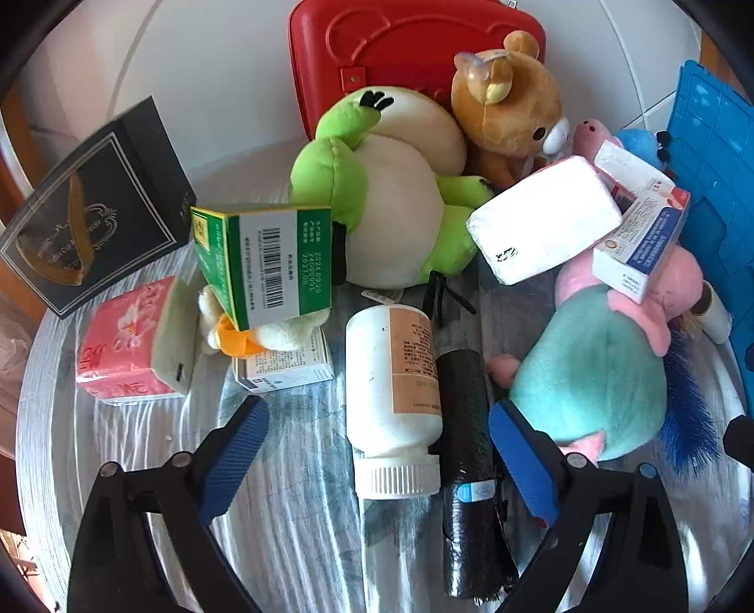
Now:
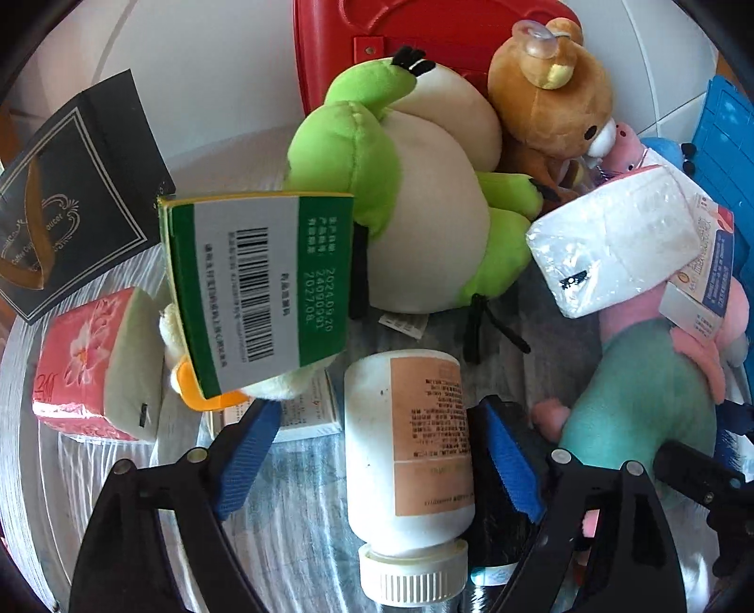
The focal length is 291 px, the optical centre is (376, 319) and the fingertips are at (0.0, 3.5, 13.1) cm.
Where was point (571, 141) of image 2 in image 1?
[521, 143]
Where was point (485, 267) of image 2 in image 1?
[438, 250]
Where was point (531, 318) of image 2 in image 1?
[491, 292]
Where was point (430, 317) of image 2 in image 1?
[404, 291]
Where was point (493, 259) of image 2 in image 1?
[444, 244]
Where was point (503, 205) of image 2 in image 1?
[456, 202]
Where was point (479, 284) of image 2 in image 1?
[435, 262]
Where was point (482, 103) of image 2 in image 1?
[444, 119]
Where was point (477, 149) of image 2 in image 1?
[441, 158]
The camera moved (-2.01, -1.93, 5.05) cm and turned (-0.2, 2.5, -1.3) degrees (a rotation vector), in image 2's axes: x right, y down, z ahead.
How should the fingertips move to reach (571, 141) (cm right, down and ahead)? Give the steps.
In image 1: (521, 143)
Lens distortion: too large to triangulate
Depth ≈ 13.8 cm
Right of the camera ≈ 13.5 cm
Down from the camera ≈ -12.3 cm
Offset = (right, down, depth) - fingertips = (13.5, -12.3, 13.8) - (0.0, 3.5, 13.1) = (13.5, -15.8, 0.7) cm
Between the fingers? no
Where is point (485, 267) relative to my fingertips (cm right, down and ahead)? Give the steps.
In image 1: (438, 250)
Lens distortion: small
Without the rotation = (438, 250) rotated by (0.2, -2.5, 1.3) degrees = (426, 251)
Shift in x = 426 - 485 = -59 px
Pixels from centre = 426 - 376 = 50 px
Depth = (focal length · move right - pixels from centre · move ahead) / shift = (291 · (-2.01) - 50 · 5.05) / (-59) = (-584.91 - 252.5) / (-59) = -837.41 / (-59) = 14.2 cm
Right of the camera ≈ 5.7 cm
Down from the camera ≈ -2.7 cm
Offset = (right, down, depth) - fingertips = (5.7, -2.7, 14.2) - (0.0, 3.5, 13.1) = (5.7, -6.2, 1.1) cm
Between the fingers? no
